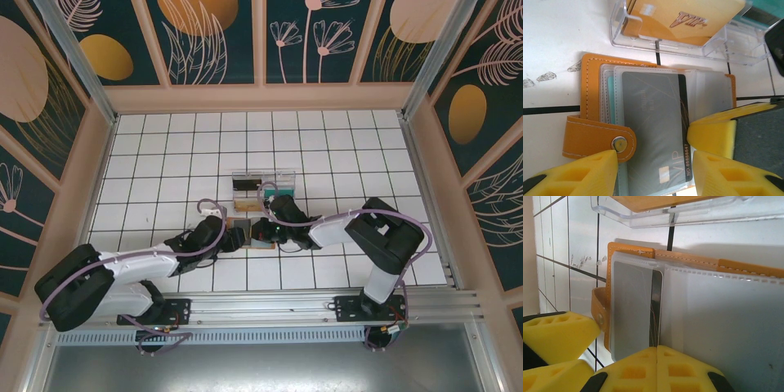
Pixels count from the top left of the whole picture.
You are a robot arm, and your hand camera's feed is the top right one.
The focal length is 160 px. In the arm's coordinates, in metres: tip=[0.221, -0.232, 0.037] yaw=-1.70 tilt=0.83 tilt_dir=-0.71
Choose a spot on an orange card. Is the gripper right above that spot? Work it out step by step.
Orange card: pixel (682, 16)
Where the gripper would land: (641, 154)
Offset right in the image ≈ 0.022 m
Offset up in the image ≈ 0.101 m
Image right, in the arm's axes = (cos(yaw), sin(yaw)) = (cos(-1.70), sin(-1.70)) = (-0.129, -0.992)
Image up, in the arm's axes = (-sin(yaw), cos(yaw)) = (0.992, -0.129)
Move = offset right · image right + offset up · image up = 0.022 · (-0.129, -0.992) + 0.101 · (0.992, -0.129) = (0.097, -0.035) m
New position = tip + move = (0.221, -0.232) + (0.097, -0.035) = (0.318, -0.267) m
Distance to move = √(0.097² + (-0.035)²) = 0.103 m
Lined up (within 0.02 m)? 0.103 ≥ 0.02, so no
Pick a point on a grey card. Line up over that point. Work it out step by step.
Grey card: pixel (653, 118)
Where the gripper would land: (641, 154)
Offset right in the image ≈ 0.010 m
Offset up in the image ≈ 0.024 m
Image right, in the arm's axes = (cos(yaw), sin(yaw)) = (cos(-1.70), sin(-1.70)) = (-0.129, -0.992)
Image up, in the arm's axes = (-sin(yaw), cos(yaw)) = (0.992, -0.129)
Move = offset right · image right + offset up · image up = 0.010 · (-0.129, -0.992) + 0.024 · (0.992, -0.129) = (0.023, -0.013) m
New position = tip + move = (0.221, -0.232) + (0.023, -0.013) = (0.244, -0.245) m
Distance to move = √(0.023² + (-0.013)²) = 0.026 m
Lined up before moving (within 0.02 m)? 0.026 ≥ 0.02, so no
